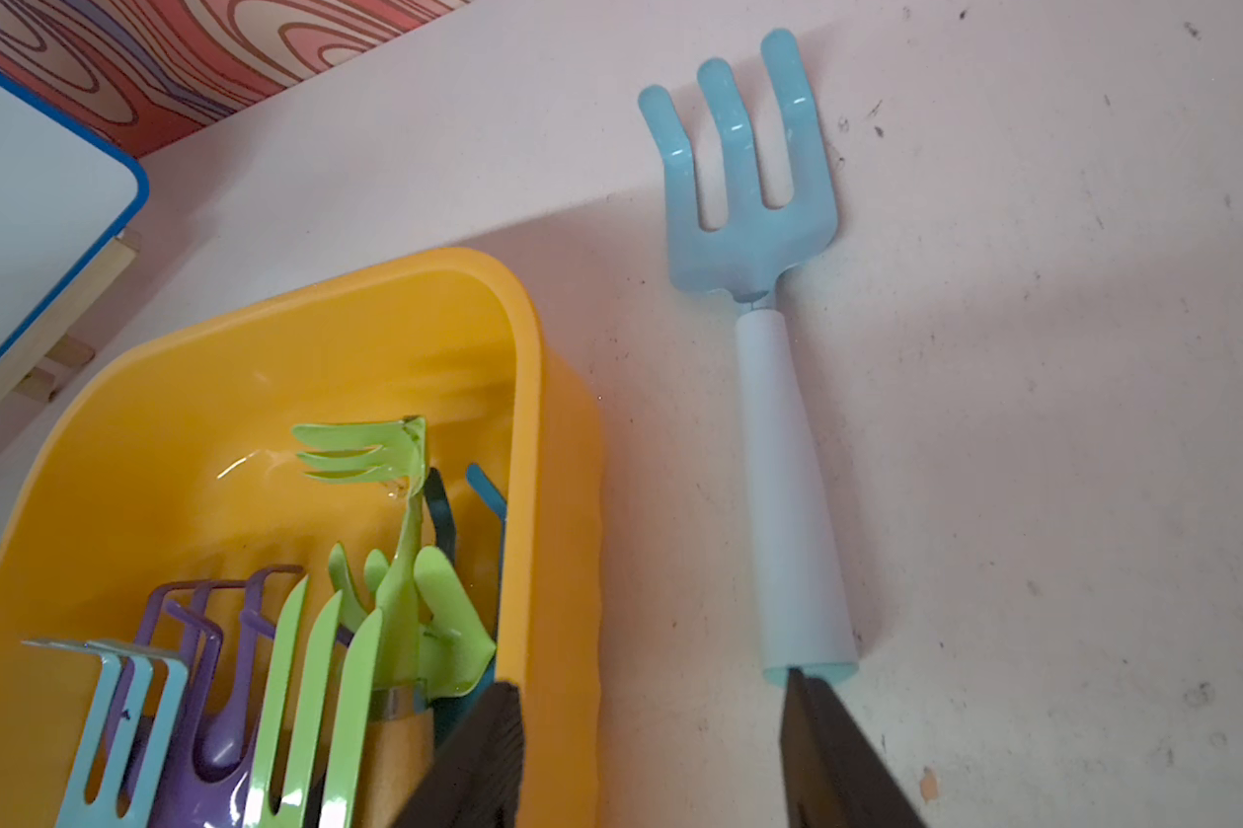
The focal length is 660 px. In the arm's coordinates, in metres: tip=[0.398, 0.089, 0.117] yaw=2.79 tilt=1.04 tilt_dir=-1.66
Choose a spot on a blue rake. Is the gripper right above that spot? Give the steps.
Blue rake: pixel (779, 412)
Where the gripper would land: (824, 733)
Gap right in the picture ≈ -0.001 m
Gap up in the picture ≈ 0.079 m
Picture right, in the arm's axes = (cos(yaw), sin(yaw)) = (cos(2.79), sin(2.79)) = (-0.939, 0.344)
Picture up, in the arm's axes = (-sin(yaw), cos(yaw)) = (-0.344, -0.939)
Move = gap right * picture right + gap up * picture up = -0.001 * (-0.939, 0.344) + 0.079 * (-0.344, -0.939) = (-0.026, -0.075) m
Target = tip + move = (0.398, 0.089) + (-0.026, -0.075) = (0.372, 0.014) m
Length of the move = sqrt((-0.026)^2 + (-0.075)^2) = 0.079 m
Lined up (within 0.02 m)? 0.079 >= 0.02, so no
